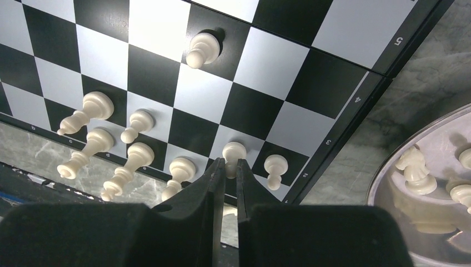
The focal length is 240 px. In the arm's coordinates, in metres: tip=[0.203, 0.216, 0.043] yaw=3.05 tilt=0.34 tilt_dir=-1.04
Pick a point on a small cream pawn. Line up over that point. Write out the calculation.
Small cream pawn: pixel (233, 152)
Where the gripper would land: (235, 149)
Offset right in the image ≈ -0.001 m
Offset up in the image ≈ 0.000 m
Image right, in the arm's axes = (cos(yaw), sin(yaw)) = (cos(3.05), sin(3.05)) = (-0.996, 0.091)
Image up, in the arm's axes = (-sin(yaw), cos(yaw)) = (-0.091, -0.996)
Move = offset right × image right + offset up × image up = -0.001 × (-0.996, 0.091) + 0.000 × (-0.091, -0.996) = (0.001, 0.000) m
Goal = tip + move = (0.203, 0.216) + (0.001, 0.000) = (0.204, 0.216) m
Length of the move = √(0.001² + 0.000²) = 0.001 m
Already lined up (within 0.02 m)? 0.001 < 0.02, so yes
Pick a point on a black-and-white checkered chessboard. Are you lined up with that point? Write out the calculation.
Black-and-white checkered chessboard: pixel (267, 125)
Where the gripper would land: (235, 149)
Offset right in the image ≈ 0.019 m
Offset up in the image ≈ 0.018 m
Image right, in the arm's axes = (cos(yaw), sin(yaw)) = (cos(3.05), sin(3.05)) = (-0.996, 0.091)
Image up, in the arm's axes = (-sin(yaw), cos(yaw)) = (-0.091, -0.996)
Move = offset right × image right + offset up × image up = 0.019 × (-0.996, 0.091) + 0.018 × (-0.091, -0.996) = (-0.021, -0.016) m
Goal = tip + move = (0.203, 0.216) + (-0.021, -0.016) = (0.182, 0.200) m
Length of the move = √((-0.021)² + (-0.016)²) = 0.026 m
Lined up (within 0.02 m)? 0.026 ≥ 0.02, so no
